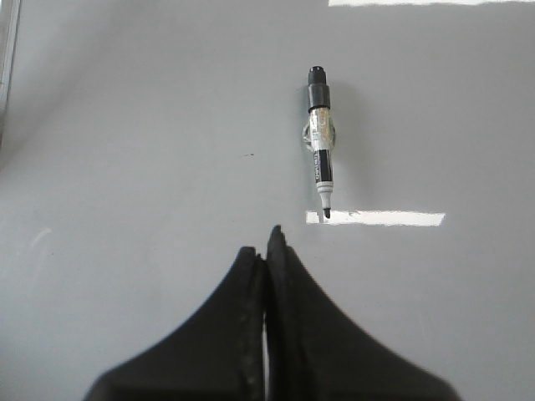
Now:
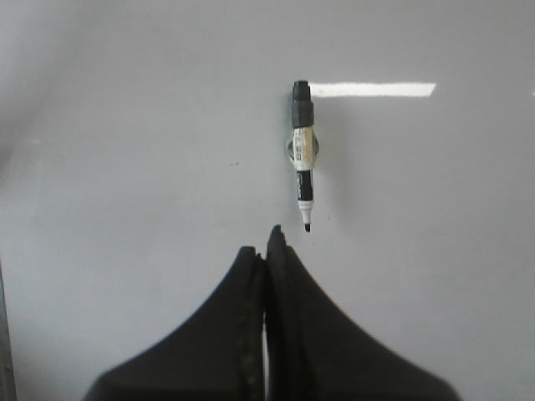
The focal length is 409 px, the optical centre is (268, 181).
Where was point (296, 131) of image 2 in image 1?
[312, 113]
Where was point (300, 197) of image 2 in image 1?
[319, 178]
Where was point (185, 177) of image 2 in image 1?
[197, 166]
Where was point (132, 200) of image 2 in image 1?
[140, 190]
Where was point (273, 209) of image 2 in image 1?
[289, 201]
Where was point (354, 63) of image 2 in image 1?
[366, 59]
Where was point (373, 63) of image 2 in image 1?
[385, 59]
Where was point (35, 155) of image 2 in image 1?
[48, 143]
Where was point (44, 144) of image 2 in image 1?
[60, 132]
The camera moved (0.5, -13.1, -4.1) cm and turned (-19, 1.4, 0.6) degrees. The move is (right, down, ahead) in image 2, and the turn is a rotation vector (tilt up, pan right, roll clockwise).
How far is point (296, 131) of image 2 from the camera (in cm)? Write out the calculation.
In image 1: (312, 113)
Lens distortion: small
Corrected for the turn = (312, 113) rotated by (19, -1.4, -0.6) degrees = (305, -41)
Parallax in y = -41 - 131 = -172 px
Pixels from centre = -41 - 181 = -222 px
Depth = (focal length * move down - pixels from centre * move ahead) / parallax = (409 * (-13.1) - (-222) * (-4.1)) / (-172) = (-5357.9 - 910.2) / (-172) = -6268.1 / (-172) = 36.4 cm
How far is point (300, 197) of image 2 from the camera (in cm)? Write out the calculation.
In image 1: (319, 178)
Lens distortion: small
Corrected for the turn = (319, 178) rotated by (19, -1.4, -0.6) degrees = (311, 36)
Parallax in y = 36 - 197 = -161 px
Pixels from centre = 36 - 181 = -145 px
Depth = (focal length * move down - pixels from centre * move ahead) / parallax = (409 * (-13.1) - (-145) * (-4.1)) / (-161) = (-5357.9 - 594.5) / (-161) = -5952.4 / (-161) = 37.0 cm
